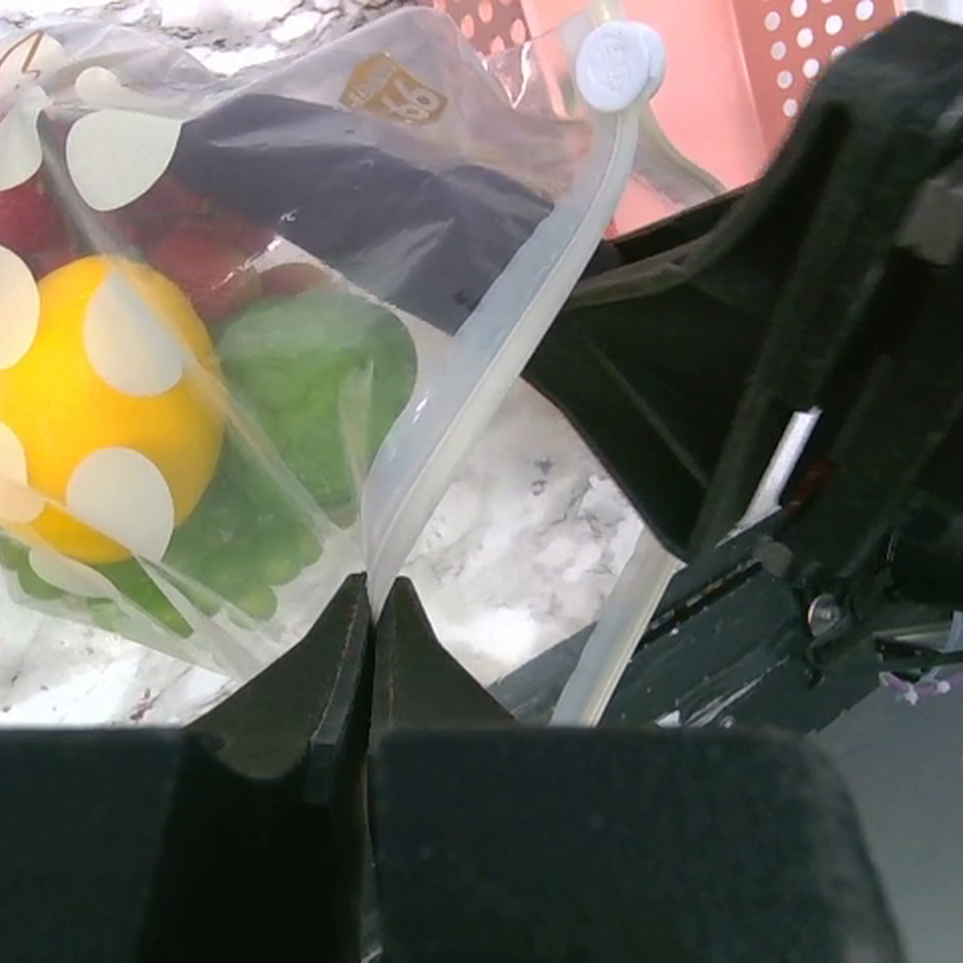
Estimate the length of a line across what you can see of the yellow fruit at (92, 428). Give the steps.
Real size ≈ 7.6 cm
Opposite edges: (87, 562), (100, 258)
Size in the image = √((100 - 87)² + (562 - 258)²) = 304 px
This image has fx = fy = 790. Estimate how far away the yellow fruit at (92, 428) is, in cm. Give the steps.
Distance = focal length · real size / size in the image = 790 · 7.6 / 304 = 19.8 cm
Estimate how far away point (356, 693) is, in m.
0.090
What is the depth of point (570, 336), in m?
0.178
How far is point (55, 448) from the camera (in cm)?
18.5
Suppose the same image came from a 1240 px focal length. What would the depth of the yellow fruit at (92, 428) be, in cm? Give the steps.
Distance = focal length · real size / size in the image = 1240 · 7.6 / 304 = 31.0 cm
